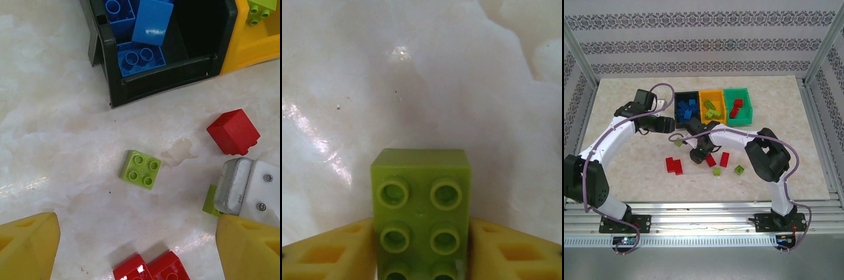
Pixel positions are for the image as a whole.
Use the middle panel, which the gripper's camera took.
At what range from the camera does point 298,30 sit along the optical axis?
8.1 cm

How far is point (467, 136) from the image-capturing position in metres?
0.087

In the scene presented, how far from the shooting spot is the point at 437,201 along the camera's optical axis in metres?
0.072

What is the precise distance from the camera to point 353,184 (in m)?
0.094

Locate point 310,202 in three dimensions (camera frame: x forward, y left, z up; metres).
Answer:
(0.097, 0.048, -0.027)

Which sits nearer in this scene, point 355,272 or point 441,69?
point 355,272

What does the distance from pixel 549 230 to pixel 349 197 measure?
0.085 m

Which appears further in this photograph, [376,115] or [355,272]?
[376,115]

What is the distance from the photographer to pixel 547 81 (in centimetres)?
8.1

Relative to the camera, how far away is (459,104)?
0.277 ft

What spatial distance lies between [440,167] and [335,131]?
0.045m

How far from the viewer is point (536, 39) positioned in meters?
0.078

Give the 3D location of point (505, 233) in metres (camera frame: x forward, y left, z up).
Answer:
(0.074, -0.027, -0.031)

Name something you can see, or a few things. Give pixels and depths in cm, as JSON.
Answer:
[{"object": "lime green brick", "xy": [421, 192], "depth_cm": 7.4}, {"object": "counter", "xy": [322, 70], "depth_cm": 8.4}]

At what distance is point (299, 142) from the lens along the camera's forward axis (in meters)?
0.091

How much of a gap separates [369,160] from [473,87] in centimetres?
4.9
